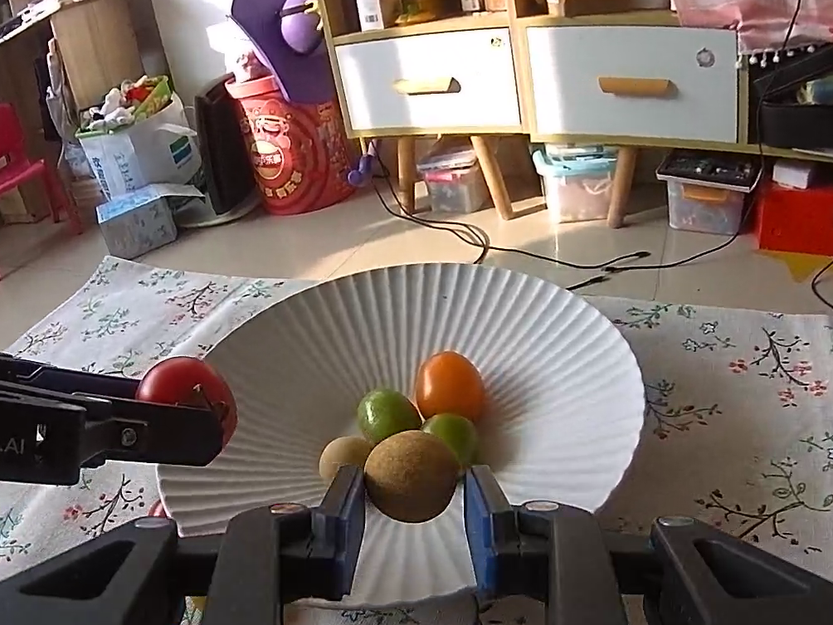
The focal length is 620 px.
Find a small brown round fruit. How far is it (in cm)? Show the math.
Pixel: (410, 471)
Edges: (397, 519), (423, 432)
Apparent span = sqrt((423 - 397)^2 + (519 - 432)^2) = 91 px
Physical span: about 2.1 cm
Depth = focal length * physical span / apparent span = 620 * 2.1 / 91 = 14.3 cm
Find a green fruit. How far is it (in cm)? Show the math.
Pixel: (387, 412)
Edges: (357, 423), (412, 403)
Apparent span = sqrt((412 - 357)^2 + (423 - 403)^2) = 59 px
Physical span: about 2.5 cm
Depth = focal length * physical span / apparent span = 620 * 2.5 / 59 = 26.3 cm
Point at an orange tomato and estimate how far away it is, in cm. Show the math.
Pixel: (447, 386)
Edges: (416, 382), (483, 388)
Apparent span = sqrt((483 - 416)^2 + (388 - 382)^2) = 67 px
Physical span: about 3.0 cm
Depth = focal length * physical span / apparent span = 620 * 3.0 / 67 = 27.8 cm
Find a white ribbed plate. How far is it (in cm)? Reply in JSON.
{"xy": [562, 423], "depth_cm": 24.6}
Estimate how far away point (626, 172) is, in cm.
103.1
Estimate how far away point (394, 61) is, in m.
1.062
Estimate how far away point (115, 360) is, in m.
0.388
